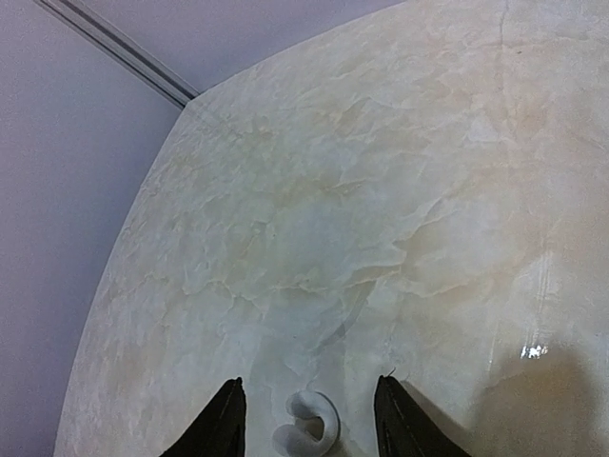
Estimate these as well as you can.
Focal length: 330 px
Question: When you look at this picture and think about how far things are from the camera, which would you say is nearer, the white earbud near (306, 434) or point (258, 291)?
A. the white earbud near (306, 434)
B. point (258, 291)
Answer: A

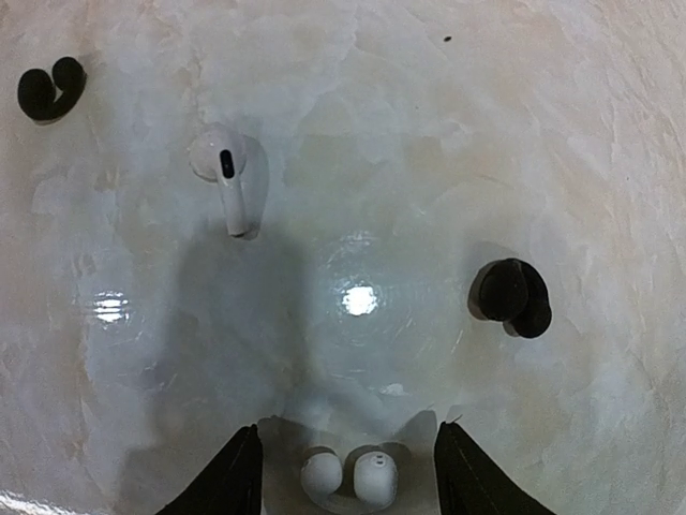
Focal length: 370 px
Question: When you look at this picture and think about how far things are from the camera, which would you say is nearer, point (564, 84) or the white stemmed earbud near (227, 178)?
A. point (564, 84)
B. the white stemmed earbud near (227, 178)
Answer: B

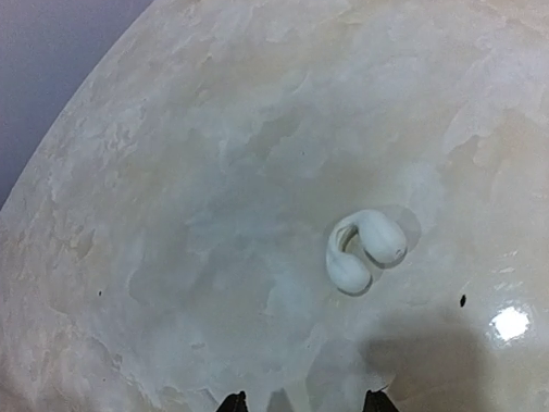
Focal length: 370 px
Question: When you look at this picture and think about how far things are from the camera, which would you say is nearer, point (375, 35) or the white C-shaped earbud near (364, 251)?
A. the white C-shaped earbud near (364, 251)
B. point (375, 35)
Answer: A

